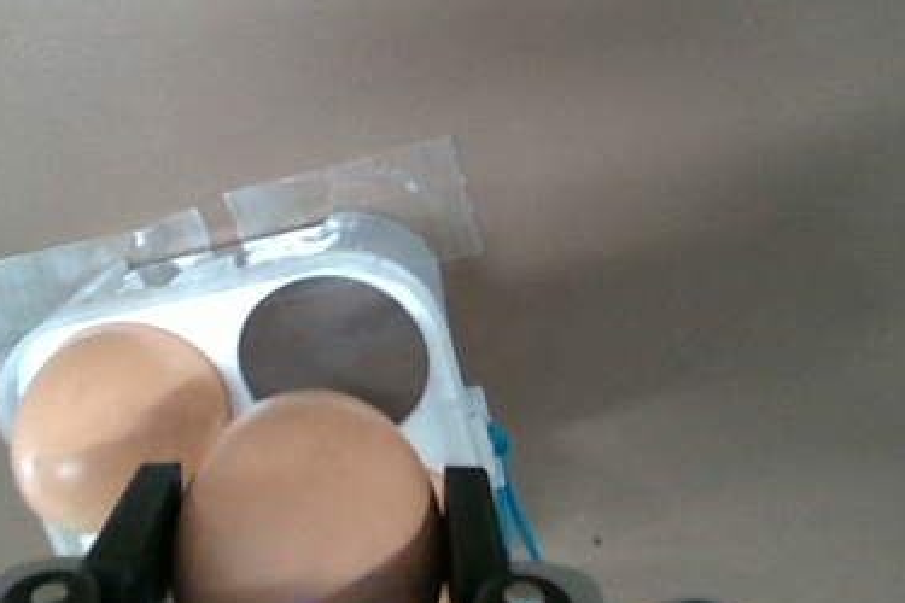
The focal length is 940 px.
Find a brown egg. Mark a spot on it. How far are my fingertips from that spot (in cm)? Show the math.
Where the fingertips would meet: pixel (316, 517), depth ≈ 16.4 cm
Brown egg: pixel (126, 396), depth ≈ 16.7 cm
Forward = object depth - fingertip depth = 16.7 - 16.4 = 0.3 cm
Right of the fingertips ≈ -3.4 cm
Down from the fingertips ≈ -2.0 cm
Distance = √(forward² + right² + down²) = √(0.3² + (-3.4)² + (-2.0)²) = 4.0 cm
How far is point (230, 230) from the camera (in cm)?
23.2
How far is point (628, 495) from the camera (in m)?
0.243
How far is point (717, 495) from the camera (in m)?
0.241
